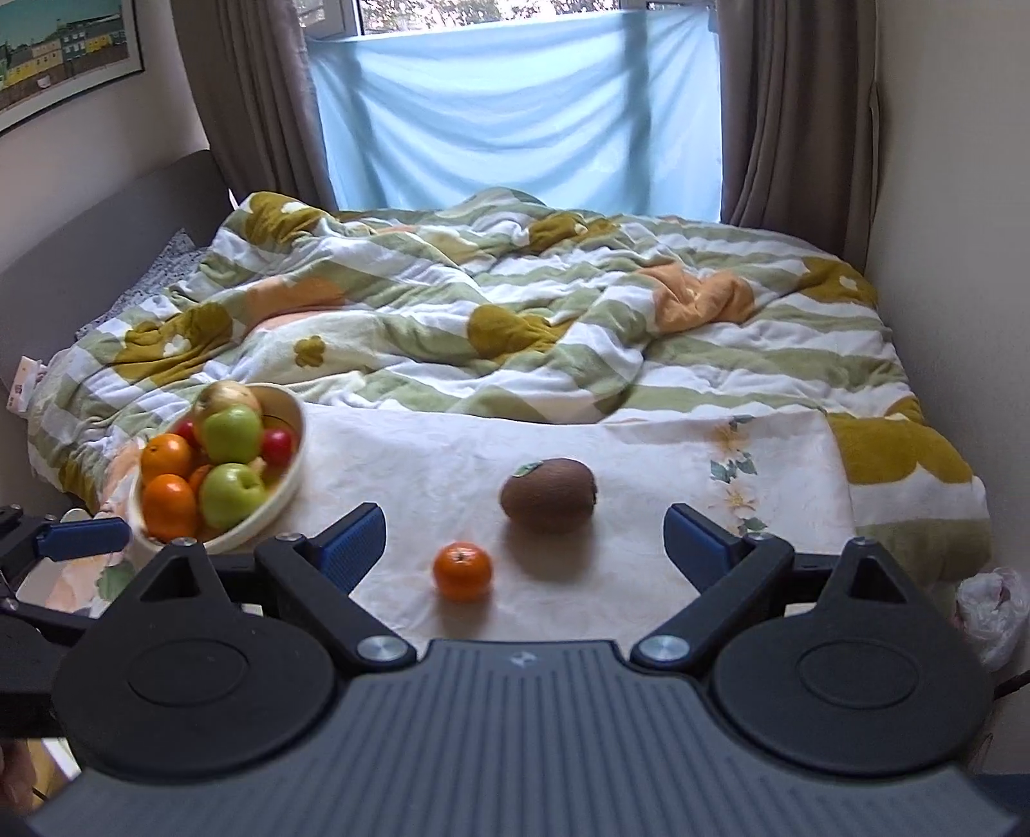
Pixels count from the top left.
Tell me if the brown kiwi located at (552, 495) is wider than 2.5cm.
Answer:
Yes.
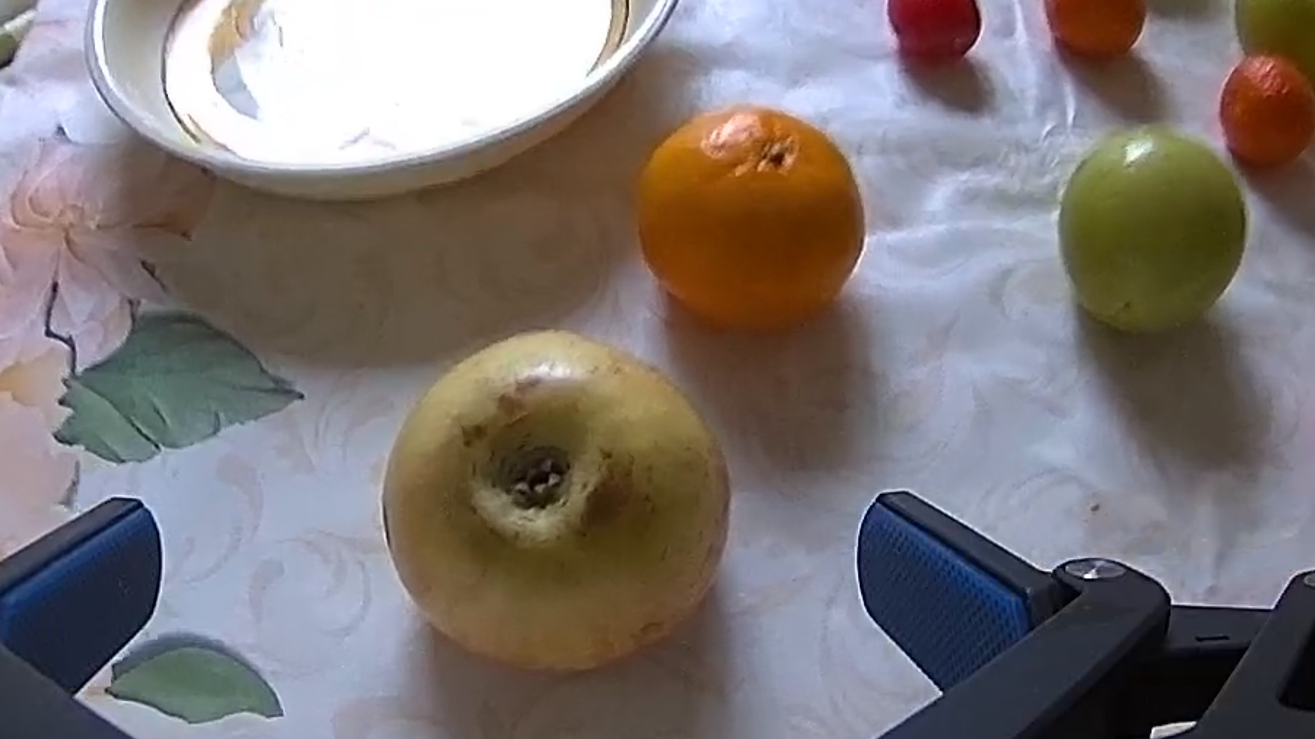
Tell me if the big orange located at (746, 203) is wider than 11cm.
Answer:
No.
